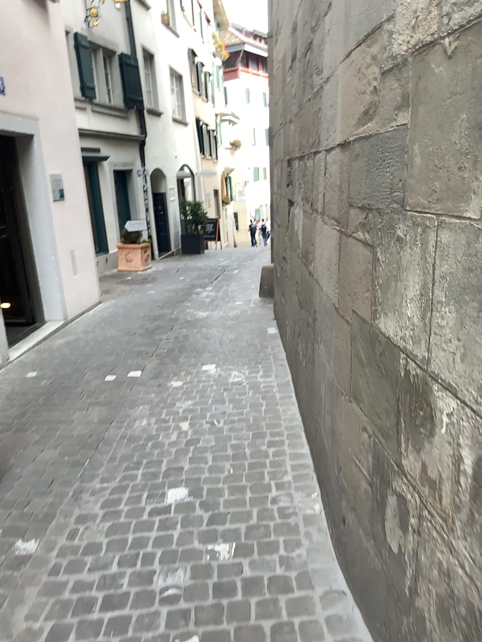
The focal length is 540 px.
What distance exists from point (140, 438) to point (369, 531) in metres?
1.89

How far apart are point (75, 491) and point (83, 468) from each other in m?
0.23

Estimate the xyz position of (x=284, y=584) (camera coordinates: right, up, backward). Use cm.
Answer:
(16, -101, -201)

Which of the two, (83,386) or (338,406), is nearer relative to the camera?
(338,406)

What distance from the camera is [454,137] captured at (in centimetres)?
102

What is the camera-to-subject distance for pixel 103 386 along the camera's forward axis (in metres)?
4.30

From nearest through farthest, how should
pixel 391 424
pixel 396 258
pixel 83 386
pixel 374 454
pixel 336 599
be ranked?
pixel 396 258
pixel 391 424
pixel 374 454
pixel 336 599
pixel 83 386

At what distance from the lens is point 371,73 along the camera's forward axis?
153cm

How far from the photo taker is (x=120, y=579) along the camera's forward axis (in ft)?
6.91

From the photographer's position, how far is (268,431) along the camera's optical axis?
3.27 m

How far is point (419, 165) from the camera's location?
1.19m

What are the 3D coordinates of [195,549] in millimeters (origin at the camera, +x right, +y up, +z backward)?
(-185, -986, -2244)

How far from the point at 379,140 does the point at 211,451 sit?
2121 millimetres

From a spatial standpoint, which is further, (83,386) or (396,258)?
(83,386)

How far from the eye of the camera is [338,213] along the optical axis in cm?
204

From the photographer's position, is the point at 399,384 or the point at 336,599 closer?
the point at 399,384

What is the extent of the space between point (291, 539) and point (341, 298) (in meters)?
1.05

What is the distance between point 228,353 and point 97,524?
261 cm

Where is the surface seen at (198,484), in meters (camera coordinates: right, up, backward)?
(-0.21, -0.87, -2.75)

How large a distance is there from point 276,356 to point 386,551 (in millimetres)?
3249

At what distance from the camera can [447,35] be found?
1.04 meters

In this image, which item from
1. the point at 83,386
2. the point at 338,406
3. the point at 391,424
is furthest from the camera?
the point at 83,386

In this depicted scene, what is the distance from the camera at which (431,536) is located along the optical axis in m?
1.24
